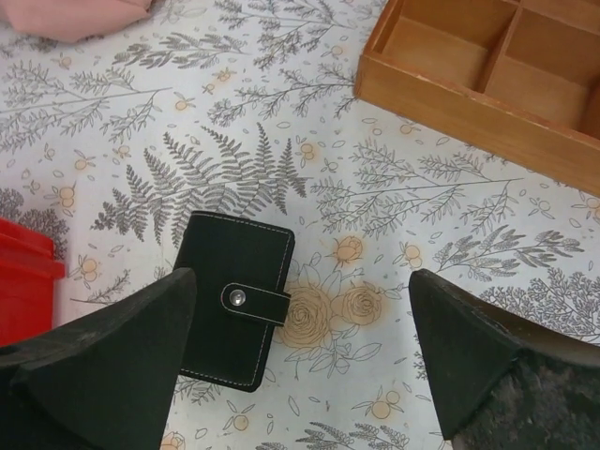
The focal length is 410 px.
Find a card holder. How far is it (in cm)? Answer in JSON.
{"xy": [234, 248], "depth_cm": 26.7}
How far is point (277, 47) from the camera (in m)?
0.334
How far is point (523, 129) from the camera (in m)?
0.271
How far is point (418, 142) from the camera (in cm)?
31.0
